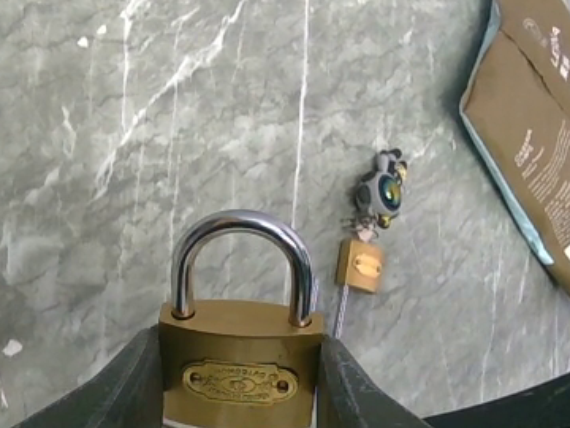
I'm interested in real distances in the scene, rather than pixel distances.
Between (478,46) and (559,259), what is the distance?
19.2 cm

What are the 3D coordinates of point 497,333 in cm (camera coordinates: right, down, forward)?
(16.8, 9.4, 48.4)

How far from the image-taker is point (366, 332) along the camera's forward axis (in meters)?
0.367

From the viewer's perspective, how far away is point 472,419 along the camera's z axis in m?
0.163

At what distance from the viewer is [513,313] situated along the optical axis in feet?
1.657

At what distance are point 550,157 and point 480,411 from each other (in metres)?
0.362

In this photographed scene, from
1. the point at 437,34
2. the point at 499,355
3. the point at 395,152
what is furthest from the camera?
the point at 499,355

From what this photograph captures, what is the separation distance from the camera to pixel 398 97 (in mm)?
401

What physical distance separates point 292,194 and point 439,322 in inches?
6.47

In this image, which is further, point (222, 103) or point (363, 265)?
point (363, 265)

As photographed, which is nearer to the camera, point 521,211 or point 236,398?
point 236,398

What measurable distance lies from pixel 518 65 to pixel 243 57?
24.8cm

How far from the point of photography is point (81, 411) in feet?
0.301

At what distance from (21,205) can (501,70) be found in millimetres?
347

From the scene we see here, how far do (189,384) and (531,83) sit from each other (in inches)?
16.32

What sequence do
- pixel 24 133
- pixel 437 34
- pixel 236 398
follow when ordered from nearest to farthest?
pixel 236 398, pixel 24 133, pixel 437 34

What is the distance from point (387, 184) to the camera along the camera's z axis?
1.157 ft

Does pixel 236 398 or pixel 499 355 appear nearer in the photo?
pixel 236 398

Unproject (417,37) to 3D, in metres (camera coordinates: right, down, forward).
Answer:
(0.086, -0.115, 0.420)

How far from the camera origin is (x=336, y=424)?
0.094 m

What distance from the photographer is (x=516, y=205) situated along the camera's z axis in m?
0.483

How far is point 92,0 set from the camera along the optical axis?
10.01 inches

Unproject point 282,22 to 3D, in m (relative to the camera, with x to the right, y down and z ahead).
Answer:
(-0.001, -0.098, 0.331)
